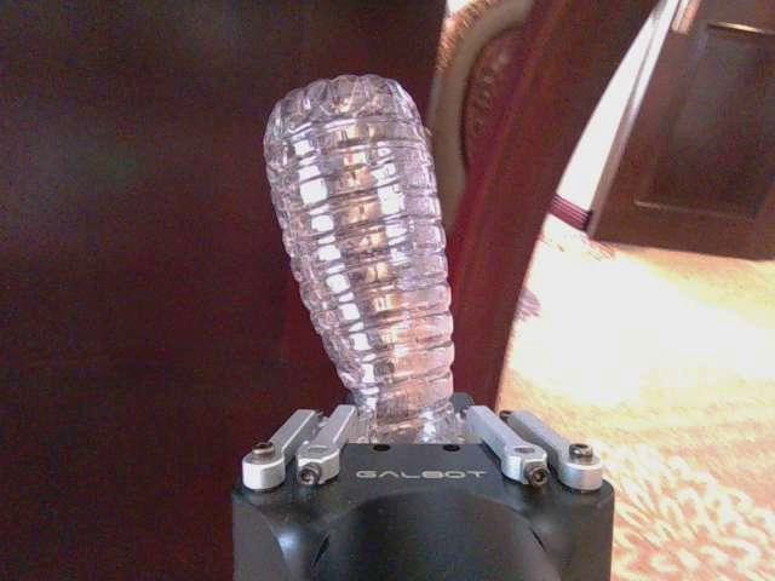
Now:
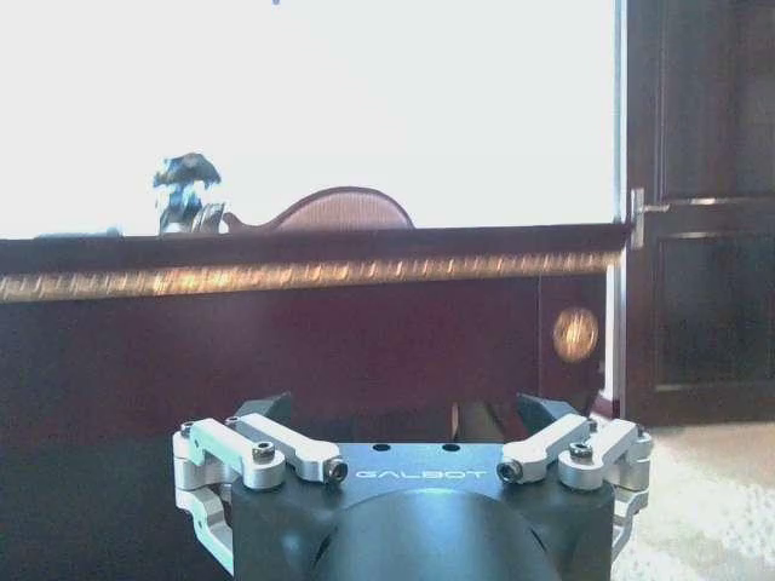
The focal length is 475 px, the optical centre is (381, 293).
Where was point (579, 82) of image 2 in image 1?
out of view
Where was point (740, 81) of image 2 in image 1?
out of view
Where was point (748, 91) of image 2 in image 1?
out of view
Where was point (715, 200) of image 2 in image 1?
out of view
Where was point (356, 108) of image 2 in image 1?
out of view
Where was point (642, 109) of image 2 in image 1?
out of view
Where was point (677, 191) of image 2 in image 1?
out of view
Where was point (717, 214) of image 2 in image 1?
out of view
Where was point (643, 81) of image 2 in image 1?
out of view
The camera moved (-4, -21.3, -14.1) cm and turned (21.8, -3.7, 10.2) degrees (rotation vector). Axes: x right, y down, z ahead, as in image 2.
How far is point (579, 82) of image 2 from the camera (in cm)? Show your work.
Same point in image 1: out of view, so can't triangulate
Depth ≈ 179.5 cm
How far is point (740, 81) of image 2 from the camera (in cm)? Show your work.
Same point in image 1: out of view, so can't triangulate
Depth ≈ 165.3 cm
